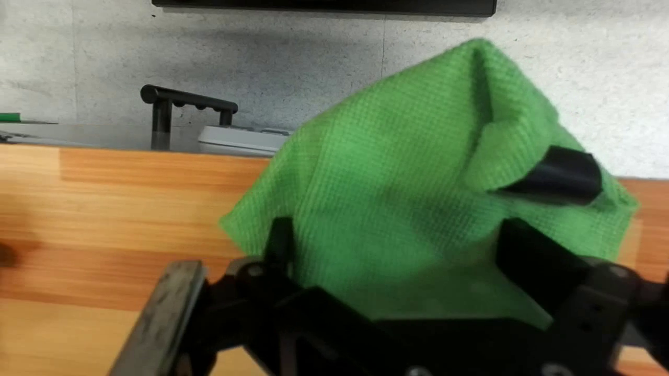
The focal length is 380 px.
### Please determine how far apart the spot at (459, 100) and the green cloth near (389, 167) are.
About 0.035 m apart.

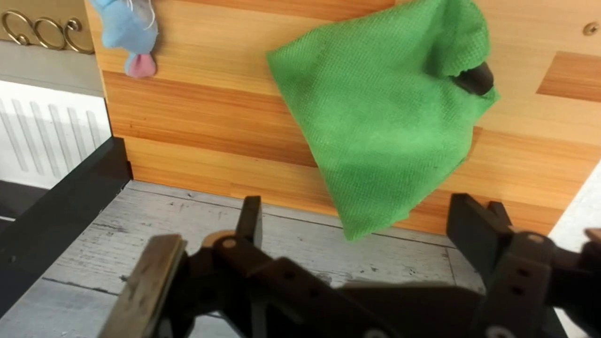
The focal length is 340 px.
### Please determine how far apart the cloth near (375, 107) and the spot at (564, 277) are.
About 0.160 m apart.

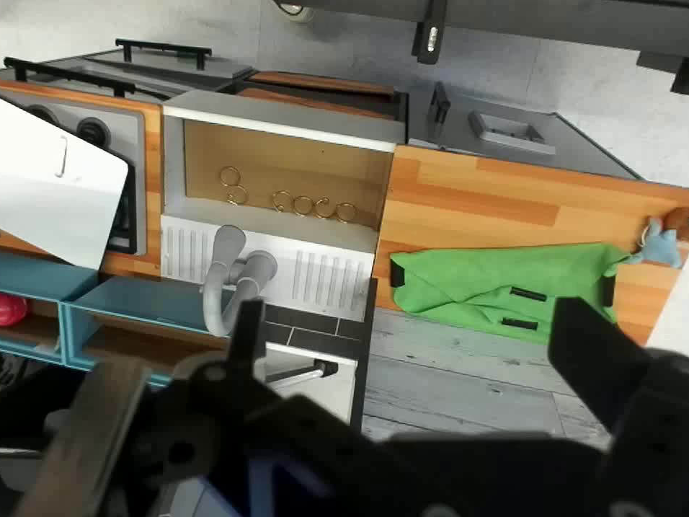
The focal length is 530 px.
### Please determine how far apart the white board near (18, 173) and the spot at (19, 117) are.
About 0.087 m apart.

